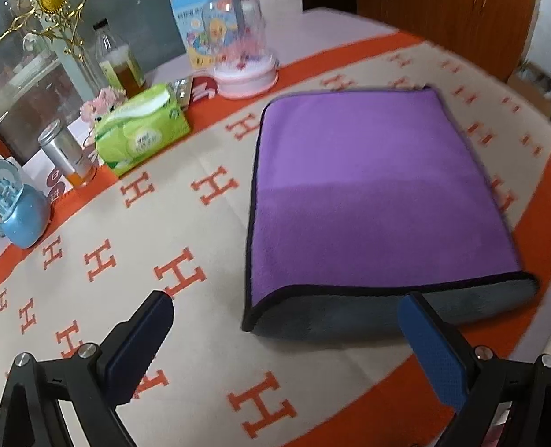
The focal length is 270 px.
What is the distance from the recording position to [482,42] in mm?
1060

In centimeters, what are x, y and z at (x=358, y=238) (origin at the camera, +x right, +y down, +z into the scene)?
(7.9, 1.5, 25.0)

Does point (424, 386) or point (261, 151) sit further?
point (261, 151)

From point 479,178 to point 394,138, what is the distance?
4.88 inches

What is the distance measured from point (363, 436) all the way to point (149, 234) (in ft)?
0.988

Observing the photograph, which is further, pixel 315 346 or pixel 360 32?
pixel 360 32

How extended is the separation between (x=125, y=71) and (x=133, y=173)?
0.257 metres

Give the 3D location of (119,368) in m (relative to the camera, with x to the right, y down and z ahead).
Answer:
(-0.050, 0.046, 0.067)

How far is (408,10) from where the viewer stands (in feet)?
4.421

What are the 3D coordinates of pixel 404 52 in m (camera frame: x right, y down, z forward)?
(0.276, -0.368, 0.451)

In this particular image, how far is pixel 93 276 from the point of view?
0.274m

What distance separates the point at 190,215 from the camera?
29.8cm

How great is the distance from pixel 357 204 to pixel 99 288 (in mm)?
307

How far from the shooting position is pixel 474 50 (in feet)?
3.803

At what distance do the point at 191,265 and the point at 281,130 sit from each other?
202 mm

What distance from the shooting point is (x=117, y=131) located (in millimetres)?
311

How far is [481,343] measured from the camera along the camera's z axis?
17.9 cm

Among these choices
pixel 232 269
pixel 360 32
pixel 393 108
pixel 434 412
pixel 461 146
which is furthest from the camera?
pixel 360 32

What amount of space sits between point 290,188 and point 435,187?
6.56 inches

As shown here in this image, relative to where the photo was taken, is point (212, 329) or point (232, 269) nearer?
point (212, 329)

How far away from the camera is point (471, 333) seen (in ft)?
0.614

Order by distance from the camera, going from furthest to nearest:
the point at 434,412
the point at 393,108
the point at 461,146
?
the point at 393,108, the point at 461,146, the point at 434,412

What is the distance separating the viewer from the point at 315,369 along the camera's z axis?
0.657ft
